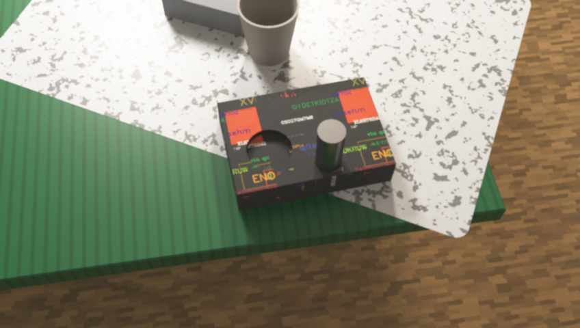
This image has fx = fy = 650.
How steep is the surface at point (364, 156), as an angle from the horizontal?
Around 0 deg.
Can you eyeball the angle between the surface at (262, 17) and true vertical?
Around 8 deg.
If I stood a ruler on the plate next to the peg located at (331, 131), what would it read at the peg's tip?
Around 2.5 inches.
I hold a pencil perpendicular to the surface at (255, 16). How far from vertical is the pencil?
Around 82 deg.
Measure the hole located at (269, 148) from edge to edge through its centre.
Around 2.2 inches.
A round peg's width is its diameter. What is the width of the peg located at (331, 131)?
Around 1.2 inches.
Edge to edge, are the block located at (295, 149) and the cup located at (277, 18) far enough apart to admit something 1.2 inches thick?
Yes.
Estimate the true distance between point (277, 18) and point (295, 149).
Around 8.5 inches.
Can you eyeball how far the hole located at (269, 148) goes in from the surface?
Around 0.4 inches.
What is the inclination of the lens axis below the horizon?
Around 59 deg.
